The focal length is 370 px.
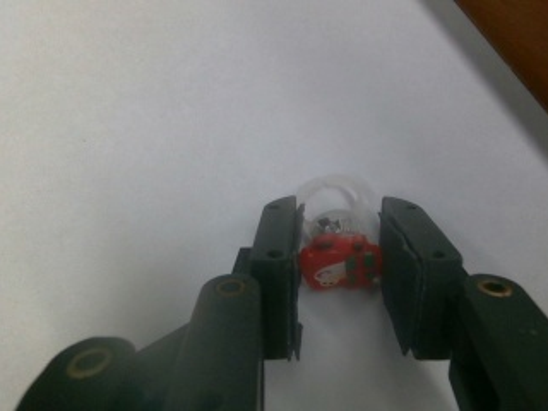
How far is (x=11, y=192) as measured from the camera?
12.6 centimetres

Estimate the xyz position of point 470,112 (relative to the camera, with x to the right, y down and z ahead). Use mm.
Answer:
(66, -31, 120)

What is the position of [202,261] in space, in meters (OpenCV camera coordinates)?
(-0.021, 0.017, 0.114)

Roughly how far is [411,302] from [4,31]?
16.9 cm

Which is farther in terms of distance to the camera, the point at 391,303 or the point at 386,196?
the point at 386,196

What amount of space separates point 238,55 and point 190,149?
1.55 inches

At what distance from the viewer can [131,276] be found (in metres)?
0.12

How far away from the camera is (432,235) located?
0.07 metres

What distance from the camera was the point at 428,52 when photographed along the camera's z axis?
12.8 centimetres

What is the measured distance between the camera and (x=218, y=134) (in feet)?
0.41

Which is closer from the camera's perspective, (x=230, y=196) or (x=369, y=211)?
(x=369, y=211)

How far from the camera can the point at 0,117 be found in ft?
0.44

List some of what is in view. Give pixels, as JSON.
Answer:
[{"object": "small red-and-clear toy ring", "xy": [336, 257]}]

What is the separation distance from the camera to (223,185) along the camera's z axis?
0.12 metres

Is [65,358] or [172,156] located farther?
[172,156]

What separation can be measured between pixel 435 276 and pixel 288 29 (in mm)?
107

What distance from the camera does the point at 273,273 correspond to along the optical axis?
2.74 inches

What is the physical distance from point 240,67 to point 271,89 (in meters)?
0.01
